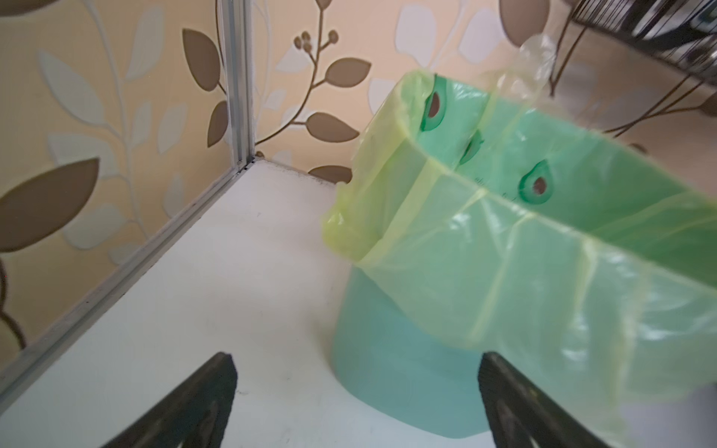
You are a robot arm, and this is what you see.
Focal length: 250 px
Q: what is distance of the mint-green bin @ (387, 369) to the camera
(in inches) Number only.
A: 8.3
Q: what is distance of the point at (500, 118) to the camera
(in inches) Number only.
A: 9.7
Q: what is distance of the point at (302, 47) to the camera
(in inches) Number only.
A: 17.1
